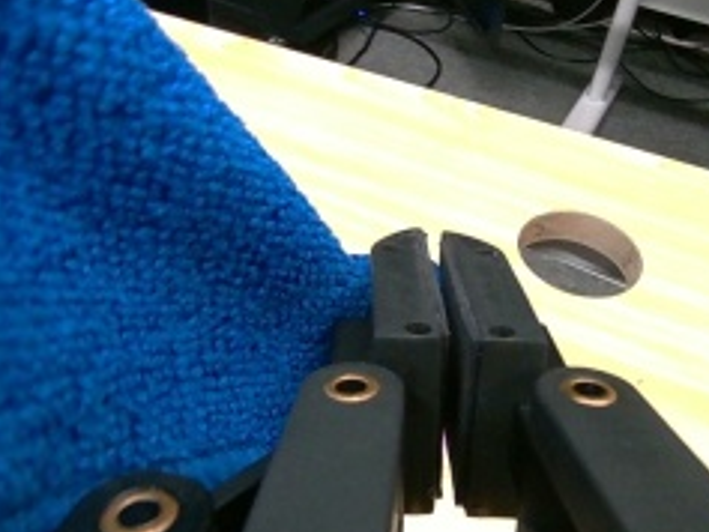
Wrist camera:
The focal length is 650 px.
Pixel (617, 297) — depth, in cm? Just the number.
24.4
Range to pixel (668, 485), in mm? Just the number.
56
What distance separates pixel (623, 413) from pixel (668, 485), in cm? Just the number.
1.1
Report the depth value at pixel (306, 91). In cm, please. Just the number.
34.0
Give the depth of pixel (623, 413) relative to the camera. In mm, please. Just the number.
66
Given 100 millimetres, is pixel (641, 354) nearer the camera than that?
Nope.
